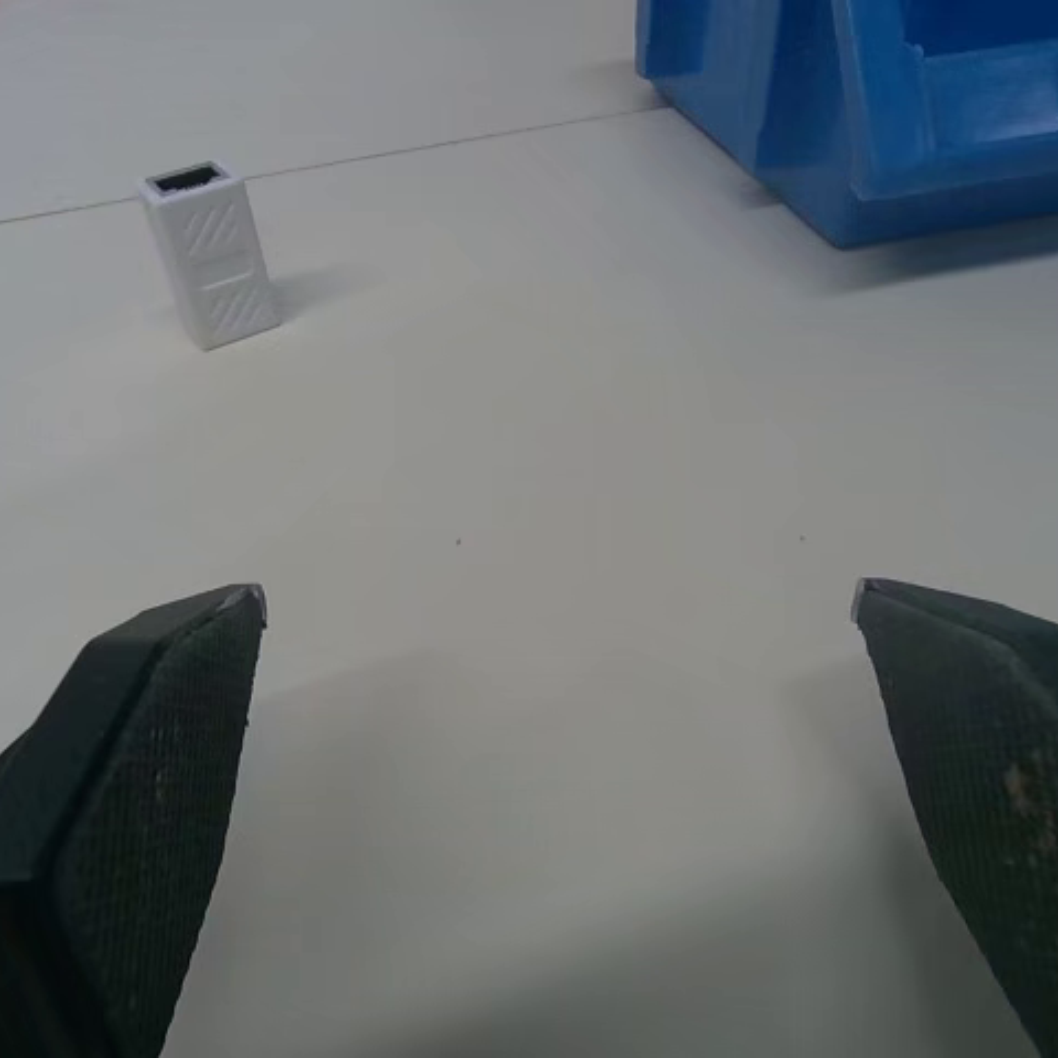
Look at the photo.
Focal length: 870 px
I need the width of the coupler near (203, 256). (Unit: inches)
0.9in.
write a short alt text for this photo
a gripper's two dark fingers open over a white table, with a small white coupler and a blue bin further back.
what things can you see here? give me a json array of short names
["white coupler", "blue plastic bin", "white table", "two dark gripper fingers"]
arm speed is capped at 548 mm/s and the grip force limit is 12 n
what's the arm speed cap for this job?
548 mm/s
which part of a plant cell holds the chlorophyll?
the chloroplasts
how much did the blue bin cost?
can't tell from a photo
